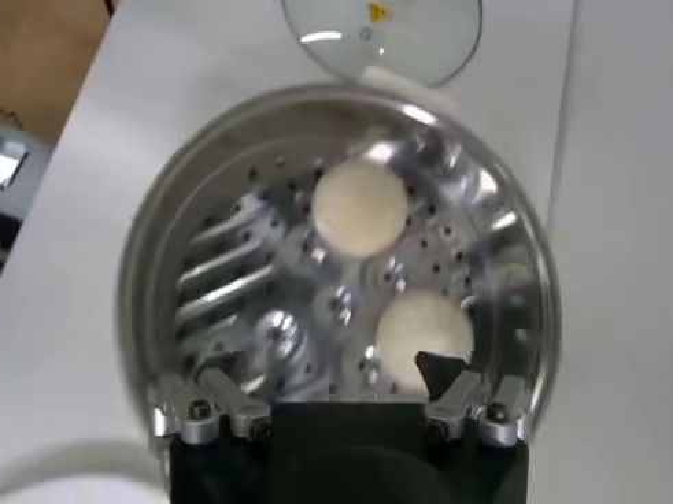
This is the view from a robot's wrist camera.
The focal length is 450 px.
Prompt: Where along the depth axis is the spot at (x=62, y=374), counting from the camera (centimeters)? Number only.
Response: 43.6

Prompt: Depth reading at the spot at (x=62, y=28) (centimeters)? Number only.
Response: 127.2

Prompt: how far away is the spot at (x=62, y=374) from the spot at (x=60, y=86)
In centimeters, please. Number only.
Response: 112.7

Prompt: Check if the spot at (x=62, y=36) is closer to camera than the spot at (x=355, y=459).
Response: Nope.

